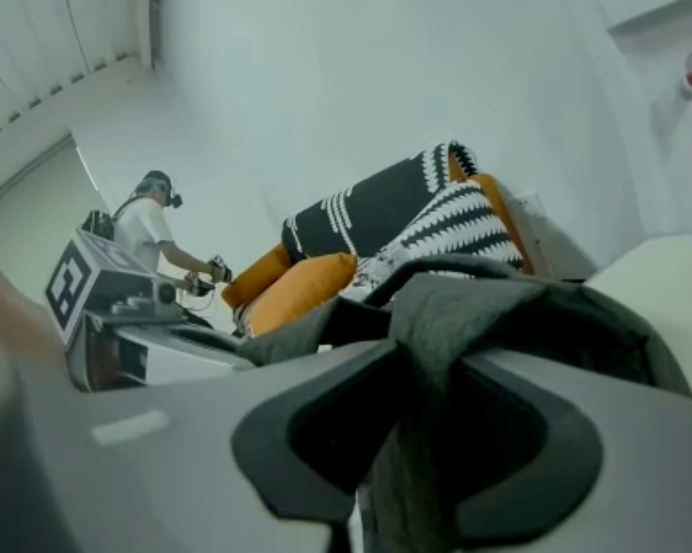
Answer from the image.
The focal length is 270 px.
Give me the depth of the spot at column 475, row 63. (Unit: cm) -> That's 41.1 cm.
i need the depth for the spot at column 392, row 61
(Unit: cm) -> It's about 55.2 cm away.
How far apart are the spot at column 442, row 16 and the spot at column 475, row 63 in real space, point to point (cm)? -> About 13.6 cm apart.
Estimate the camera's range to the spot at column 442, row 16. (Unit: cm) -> About 38.1 cm from the camera.
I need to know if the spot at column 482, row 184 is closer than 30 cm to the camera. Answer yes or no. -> no
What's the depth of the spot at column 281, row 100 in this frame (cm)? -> Roughly 100.8 cm from the viewpoint.
